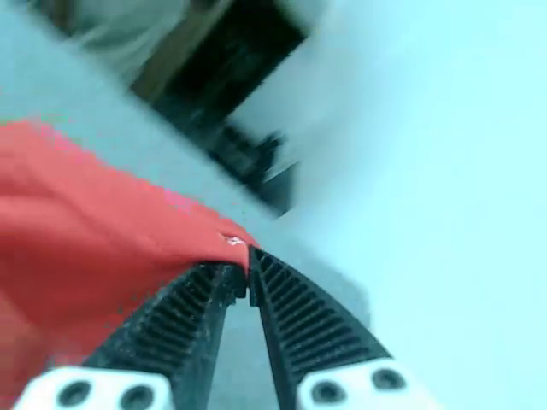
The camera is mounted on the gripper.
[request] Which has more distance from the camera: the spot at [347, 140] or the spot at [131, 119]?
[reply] The spot at [347, 140]
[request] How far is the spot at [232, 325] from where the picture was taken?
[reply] 48.3 centimetres
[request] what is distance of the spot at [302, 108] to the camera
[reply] 132.5 centimetres
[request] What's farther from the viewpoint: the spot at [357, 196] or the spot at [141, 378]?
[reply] The spot at [357, 196]
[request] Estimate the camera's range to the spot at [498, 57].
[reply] 75.1 centimetres
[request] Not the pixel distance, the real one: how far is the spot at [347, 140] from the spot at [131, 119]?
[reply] 61.9 centimetres
